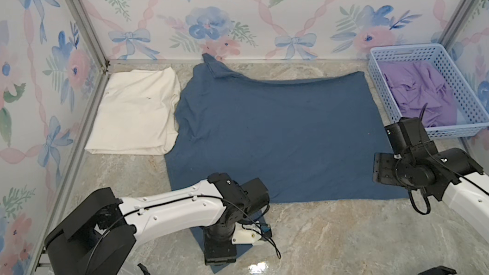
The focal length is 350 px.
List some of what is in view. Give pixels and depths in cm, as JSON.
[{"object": "purple t-shirt in basket", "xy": [415, 86], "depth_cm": 113.1}]
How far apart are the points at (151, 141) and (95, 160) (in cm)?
16.8
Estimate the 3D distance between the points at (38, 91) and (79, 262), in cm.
60.1
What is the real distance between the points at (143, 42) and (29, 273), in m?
0.74
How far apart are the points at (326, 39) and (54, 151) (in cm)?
92.2
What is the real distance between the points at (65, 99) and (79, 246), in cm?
70.6
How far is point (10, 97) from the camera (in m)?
0.79
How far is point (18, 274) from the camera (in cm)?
83.1
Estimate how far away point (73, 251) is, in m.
0.45
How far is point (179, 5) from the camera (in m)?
1.09
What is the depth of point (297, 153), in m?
1.00
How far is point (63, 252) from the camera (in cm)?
45.2
